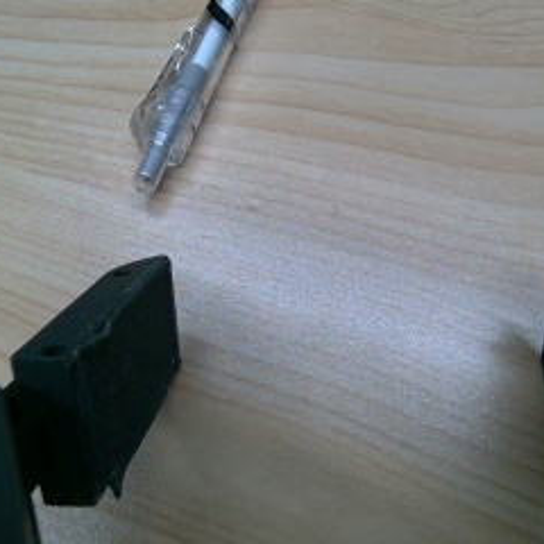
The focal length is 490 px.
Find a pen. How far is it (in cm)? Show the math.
Position in the image: (166, 116)
Edges: (158, 78), (210, 101)
Apparent size = sqrt((210 - 158)**2 + (101 - 78)**2) = 57 px
Real size ~ 1.4 cm
Distance = focal length * real size / apparent size = 490 * 1.4 / 57 = 12.0 cm
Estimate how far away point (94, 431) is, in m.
0.062
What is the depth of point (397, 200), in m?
0.122
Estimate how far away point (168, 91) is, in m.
0.126
